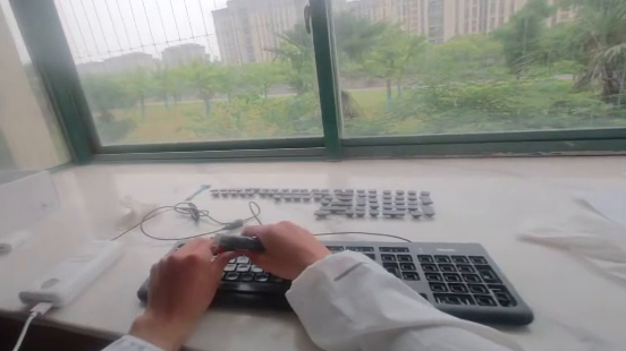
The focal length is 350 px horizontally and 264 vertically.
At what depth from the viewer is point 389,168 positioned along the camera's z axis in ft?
3.004

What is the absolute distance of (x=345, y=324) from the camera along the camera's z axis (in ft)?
1.107

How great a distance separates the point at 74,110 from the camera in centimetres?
112.0

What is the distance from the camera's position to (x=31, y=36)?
0.960m

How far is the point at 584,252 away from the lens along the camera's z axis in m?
0.509

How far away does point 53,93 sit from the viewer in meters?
1.076

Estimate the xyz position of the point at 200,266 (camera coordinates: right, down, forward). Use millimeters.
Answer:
(-126, 134, 386)

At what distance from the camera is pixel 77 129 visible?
3.755 ft

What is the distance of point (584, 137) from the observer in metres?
0.982

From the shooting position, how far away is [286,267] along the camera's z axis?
16.25 inches

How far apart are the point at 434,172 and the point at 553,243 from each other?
14.15 inches

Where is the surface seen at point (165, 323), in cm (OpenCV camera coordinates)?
(-15.2, 19.9, 35.5)

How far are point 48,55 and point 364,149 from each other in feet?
3.670

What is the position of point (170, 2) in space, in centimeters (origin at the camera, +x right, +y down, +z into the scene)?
(-140.4, -227.3, 312.0)

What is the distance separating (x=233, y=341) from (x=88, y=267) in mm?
274
